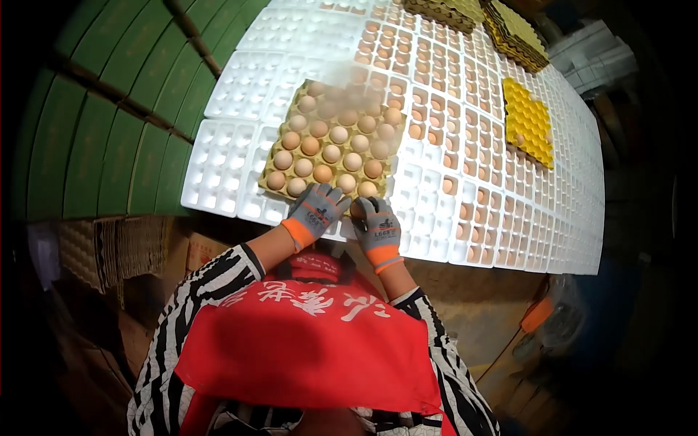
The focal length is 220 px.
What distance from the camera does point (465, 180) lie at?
57.2cm

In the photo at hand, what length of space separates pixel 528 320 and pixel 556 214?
6.128ft

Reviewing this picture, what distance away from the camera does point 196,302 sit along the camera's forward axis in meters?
0.239

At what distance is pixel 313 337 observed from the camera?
194mm

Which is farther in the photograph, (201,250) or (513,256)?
(201,250)

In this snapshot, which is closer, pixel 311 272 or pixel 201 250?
pixel 311 272

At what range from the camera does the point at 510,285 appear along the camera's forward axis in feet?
5.358

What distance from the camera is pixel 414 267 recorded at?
133.2 cm

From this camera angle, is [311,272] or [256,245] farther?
[311,272]

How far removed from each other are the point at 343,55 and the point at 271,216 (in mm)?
504

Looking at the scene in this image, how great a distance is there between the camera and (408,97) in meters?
0.551

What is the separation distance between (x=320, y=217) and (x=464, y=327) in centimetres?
172.2

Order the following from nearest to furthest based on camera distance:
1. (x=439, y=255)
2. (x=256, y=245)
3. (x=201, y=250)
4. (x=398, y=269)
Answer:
1. (x=256, y=245)
2. (x=398, y=269)
3. (x=439, y=255)
4. (x=201, y=250)

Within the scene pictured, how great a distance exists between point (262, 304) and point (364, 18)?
849mm

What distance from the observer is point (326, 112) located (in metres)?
0.490

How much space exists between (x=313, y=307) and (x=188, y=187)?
1.561 feet

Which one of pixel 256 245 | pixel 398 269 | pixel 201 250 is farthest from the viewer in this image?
pixel 201 250

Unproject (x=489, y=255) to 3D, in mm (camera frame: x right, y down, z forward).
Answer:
(433, 136, 588)

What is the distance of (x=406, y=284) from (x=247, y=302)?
29.2 centimetres

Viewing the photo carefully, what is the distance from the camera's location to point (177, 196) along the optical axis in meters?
0.455

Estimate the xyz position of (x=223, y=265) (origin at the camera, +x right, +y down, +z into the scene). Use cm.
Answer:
(-20.1, 8.5, 30.4)

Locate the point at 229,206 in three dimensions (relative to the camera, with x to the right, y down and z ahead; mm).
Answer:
(-311, -13, 514)

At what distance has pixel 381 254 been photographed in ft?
1.373
